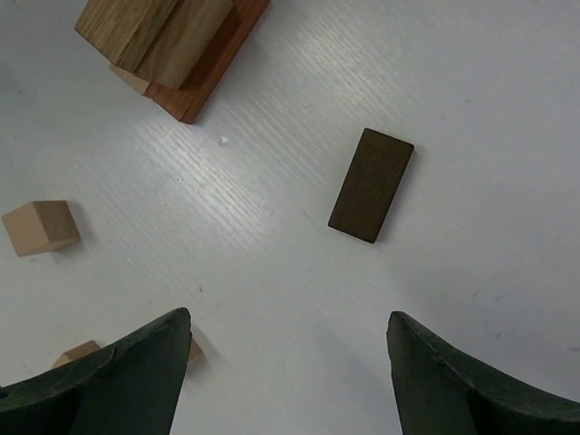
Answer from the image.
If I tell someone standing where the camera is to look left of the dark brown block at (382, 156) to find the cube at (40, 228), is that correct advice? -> yes
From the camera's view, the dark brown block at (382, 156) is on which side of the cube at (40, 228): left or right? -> right
